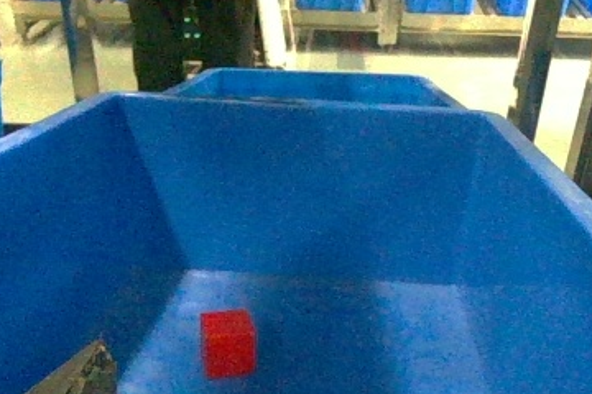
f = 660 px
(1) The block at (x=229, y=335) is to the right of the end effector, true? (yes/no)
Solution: No.
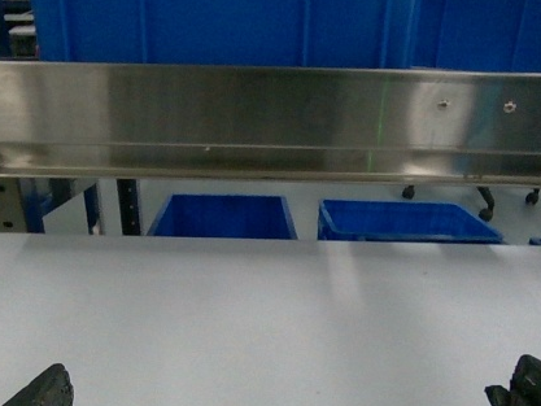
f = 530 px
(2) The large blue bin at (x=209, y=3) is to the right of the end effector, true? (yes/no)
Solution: No.
